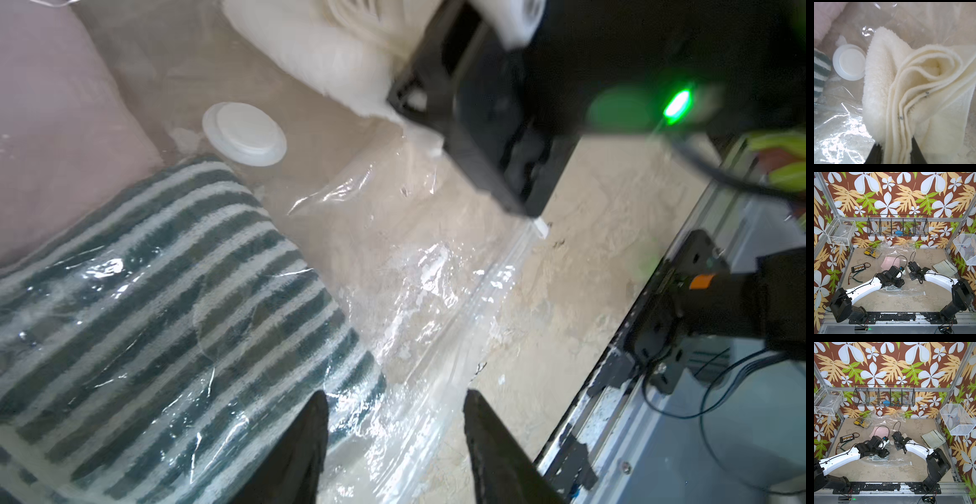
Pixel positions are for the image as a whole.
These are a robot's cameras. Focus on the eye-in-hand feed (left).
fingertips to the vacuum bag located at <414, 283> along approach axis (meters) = 0.144
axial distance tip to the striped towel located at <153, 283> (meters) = 0.062
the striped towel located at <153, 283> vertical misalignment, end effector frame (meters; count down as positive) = -0.006
